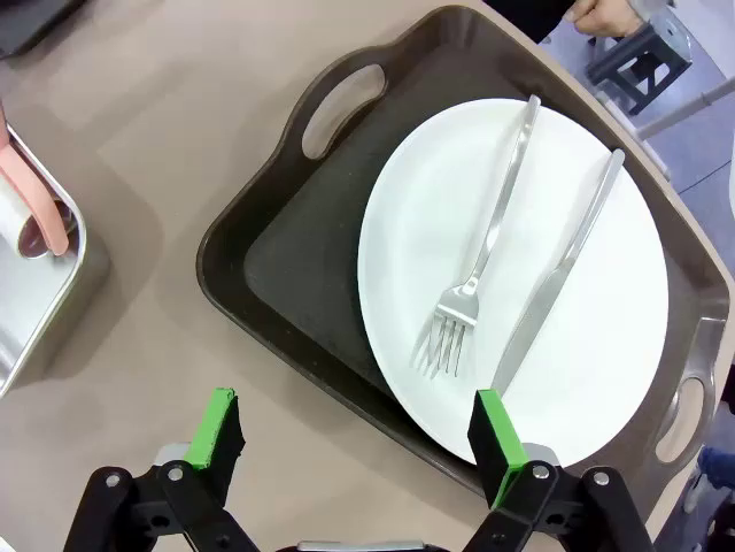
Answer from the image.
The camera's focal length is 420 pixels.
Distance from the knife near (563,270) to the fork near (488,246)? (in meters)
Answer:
Approximately 0.066 meters.
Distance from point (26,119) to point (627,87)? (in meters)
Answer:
Approximately 1.835 meters.
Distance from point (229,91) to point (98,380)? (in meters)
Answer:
Approximately 0.203 meters.
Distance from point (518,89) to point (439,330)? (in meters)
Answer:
Approximately 0.204 meters.
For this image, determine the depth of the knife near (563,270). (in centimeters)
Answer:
Approximately 27.8 centimeters.
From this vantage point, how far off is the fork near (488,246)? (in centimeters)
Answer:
Approximately 26.3 centimeters.
